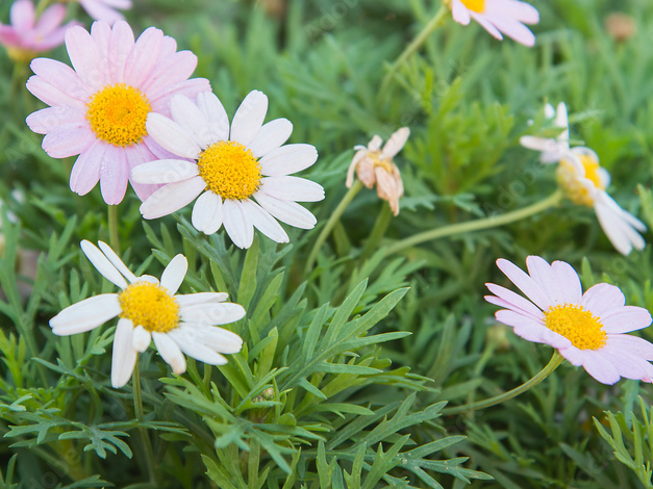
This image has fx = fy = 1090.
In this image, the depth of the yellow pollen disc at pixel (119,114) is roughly 0.24 m.
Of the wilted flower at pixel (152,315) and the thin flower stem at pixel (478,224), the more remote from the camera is the thin flower stem.
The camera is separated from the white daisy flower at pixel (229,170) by 0.24 m.
